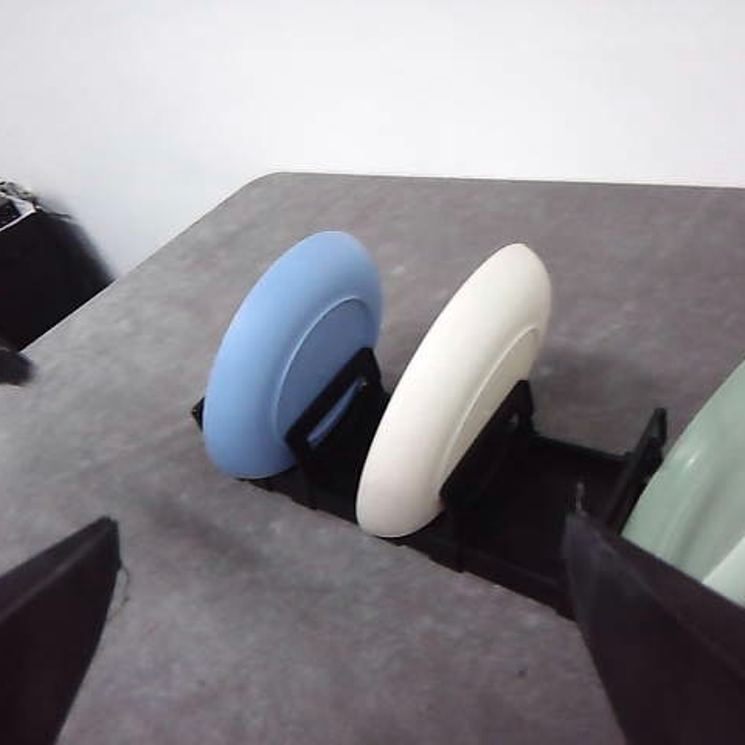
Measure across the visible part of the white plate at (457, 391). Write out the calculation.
True size ≈ 18.0 cm
Edges: (363, 529), (539, 259)
Size in the image = √((539 - 363)² + (529 - 259)²) = 322 px
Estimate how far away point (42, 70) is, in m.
1.365
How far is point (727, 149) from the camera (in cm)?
67.1
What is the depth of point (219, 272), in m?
0.912
